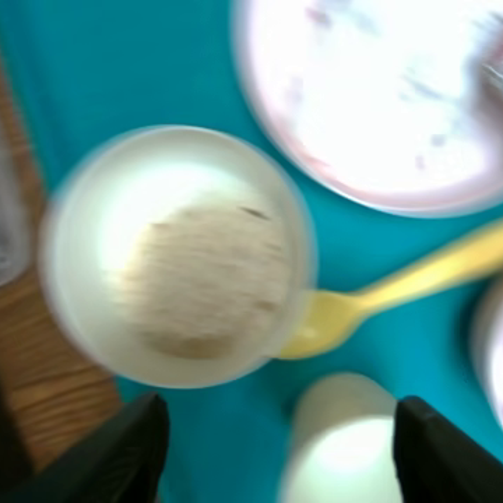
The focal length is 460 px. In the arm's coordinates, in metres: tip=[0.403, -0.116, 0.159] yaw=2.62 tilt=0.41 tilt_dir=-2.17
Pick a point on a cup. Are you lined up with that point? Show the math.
Cup: at (344, 447)
Going straight down, the gripper lands at: (270, 306)
Gap right in the image ≈ 0.028 m
Gap up in the image ≈ -0.047 m
Image right, in the arm's axes = (cos(yaw), sin(yaw)) = (cos(2.62), sin(2.62)) = (-0.867, 0.498)
Image up, in the arm's axes = (-sin(yaw), cos(yaw)) = (-0.498, -0.867)
Move = gap right * image right + gap up * image up = 0.028 * (-0.867, 0.498) + (-0.047) * (-0.498, -0.867) = (-0.001, 0.055) m
Target = tip + move = (0.403, -0.116) + (-0.001, 0.055) = (0.402, -0.061) m
Distance to move = sqrt((-0.001)^2 + 0.055^2) = 0.055 m
Lined up (within 0.02 m)? 0.055 >= 0.02, so no
